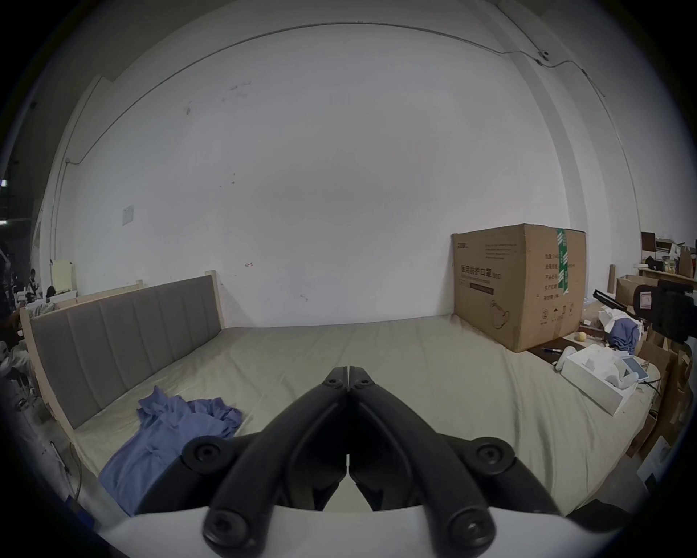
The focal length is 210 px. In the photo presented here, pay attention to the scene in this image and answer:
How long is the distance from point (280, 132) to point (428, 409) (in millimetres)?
1577

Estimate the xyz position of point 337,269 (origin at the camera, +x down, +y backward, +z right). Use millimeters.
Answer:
(-61, -1186, -64)

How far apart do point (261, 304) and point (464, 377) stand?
1.14 m

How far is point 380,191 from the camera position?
1.13m

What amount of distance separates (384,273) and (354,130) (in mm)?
920

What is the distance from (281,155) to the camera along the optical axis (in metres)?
1.10

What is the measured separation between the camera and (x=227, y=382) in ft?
1.92

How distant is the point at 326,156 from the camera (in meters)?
1.10

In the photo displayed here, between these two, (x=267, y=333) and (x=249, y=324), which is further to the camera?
(x=249, y=324)

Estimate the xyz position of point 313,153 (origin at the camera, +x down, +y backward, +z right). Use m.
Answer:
(-0.771, -1.097, -0.218)

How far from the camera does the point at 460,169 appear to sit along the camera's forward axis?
109.9 cm

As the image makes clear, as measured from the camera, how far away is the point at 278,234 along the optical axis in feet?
3.81

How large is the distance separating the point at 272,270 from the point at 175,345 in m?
0.69

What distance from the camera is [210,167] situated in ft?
3.59

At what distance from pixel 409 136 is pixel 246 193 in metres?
1.10

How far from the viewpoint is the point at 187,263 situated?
3.854 ft

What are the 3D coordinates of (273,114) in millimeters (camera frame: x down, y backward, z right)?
(-1134, -1053, -513)

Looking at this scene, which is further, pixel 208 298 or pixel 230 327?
pixel 230 327

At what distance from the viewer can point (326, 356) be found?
0.79 metres

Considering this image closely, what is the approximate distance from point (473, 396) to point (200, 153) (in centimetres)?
201.7
